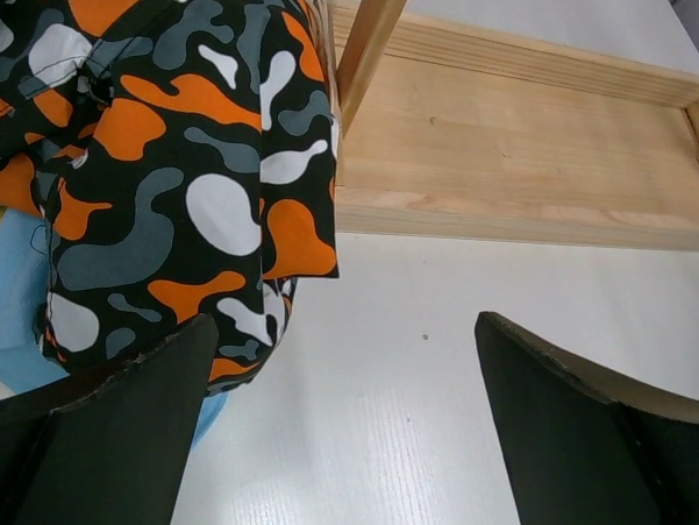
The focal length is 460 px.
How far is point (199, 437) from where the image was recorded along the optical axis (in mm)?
315

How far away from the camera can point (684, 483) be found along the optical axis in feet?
0.189

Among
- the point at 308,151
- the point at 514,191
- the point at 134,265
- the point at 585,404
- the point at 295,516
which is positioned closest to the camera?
the point at 585,404

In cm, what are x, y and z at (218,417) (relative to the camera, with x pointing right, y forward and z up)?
(-9.7, 32.9, -11.3)

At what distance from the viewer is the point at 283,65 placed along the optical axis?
0.240 m

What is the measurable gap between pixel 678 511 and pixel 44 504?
0.091 m

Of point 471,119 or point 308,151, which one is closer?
point 308,151

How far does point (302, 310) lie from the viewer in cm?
37.8

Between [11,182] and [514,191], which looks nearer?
[11,182]

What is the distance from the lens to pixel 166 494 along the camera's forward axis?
0.109 metres

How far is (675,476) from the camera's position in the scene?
0.192 ft

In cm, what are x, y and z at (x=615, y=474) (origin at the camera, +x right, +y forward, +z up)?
(4.3, 7.2, -3.4)

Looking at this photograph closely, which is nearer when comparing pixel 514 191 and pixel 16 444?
pixel 16 444

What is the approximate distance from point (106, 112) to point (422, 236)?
1.008ft

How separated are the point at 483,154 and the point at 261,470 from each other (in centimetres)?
38.5

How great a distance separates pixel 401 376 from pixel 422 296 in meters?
0.077

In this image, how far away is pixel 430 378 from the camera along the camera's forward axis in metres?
0.390

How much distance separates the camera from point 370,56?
35.1cm

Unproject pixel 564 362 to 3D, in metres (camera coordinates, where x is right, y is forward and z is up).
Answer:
(0.046, 0.096, -0.021)

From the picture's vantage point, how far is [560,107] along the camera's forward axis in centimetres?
56.6

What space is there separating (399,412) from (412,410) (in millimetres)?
12

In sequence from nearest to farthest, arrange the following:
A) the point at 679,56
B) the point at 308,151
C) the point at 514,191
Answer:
the point at 308,151
the point at 514,191
the point at 679,56

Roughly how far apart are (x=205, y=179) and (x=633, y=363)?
0.464 meters
